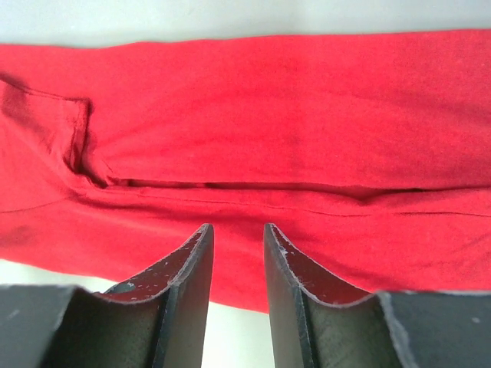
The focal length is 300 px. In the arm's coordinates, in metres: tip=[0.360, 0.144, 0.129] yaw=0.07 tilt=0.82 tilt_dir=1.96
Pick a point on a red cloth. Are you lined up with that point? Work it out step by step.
Red cloth: at (309, 134)
Going straight down, the gripper lands at: (279, 198)
Error right in the picture ~ 0.024 m
Error up in the picture ~ 0.052 m
Picture right, in the arm's axes = (cos(yaw), sin(yaw)) = (cos(0.07), sin(0.07)) = (0.998, 0.070)
Picture up, in the arm's axes = (-sin(yaw), cos(yaw)) = (-0.070, 0.998)
Move = error right * picture right + error up * picture up = 0.024 * (0.998, 0.070) + 0.052 * (-0.070, 0.998) = (0.020, 0.054) m
New position = tip + move = (0.360, 0.144) + (0.020, 0.054) = (0.380, 0.198) m
Length of the move = sqrt(0.020**2 + 0.054**2) = 0.058 m
Lined up (within 0.02 m)? 0.058 >= 0.02, so no
